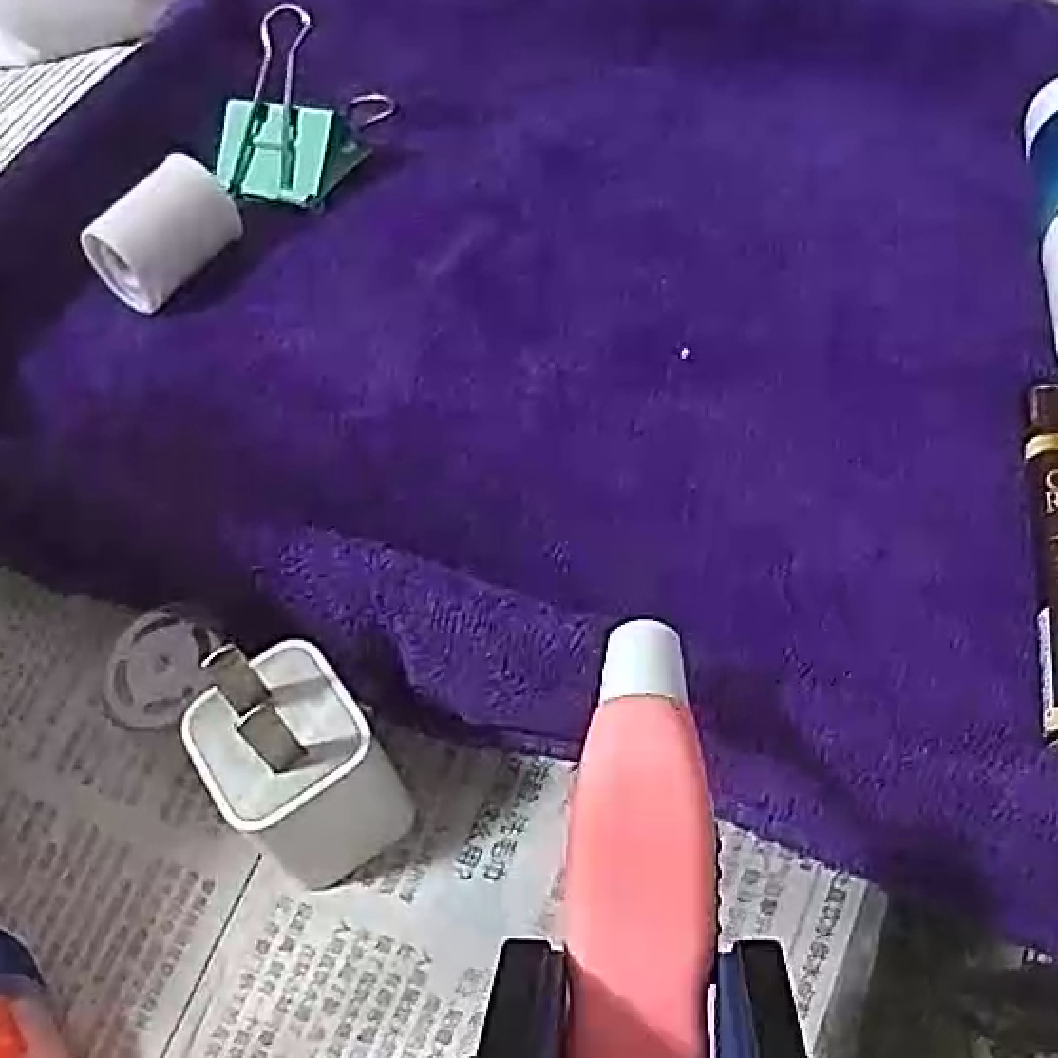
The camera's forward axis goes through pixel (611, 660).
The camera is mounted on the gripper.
- Report x, y, z in m for the white charger, relative to the camera, with axes x right, y down, z forward.
= (-0.051, 0.016, 0.167)
- Estimate the offset from the camera to the pink tube in m, expressed along x right, y down, z forward.
= (0.000, 0.022, 0.122)
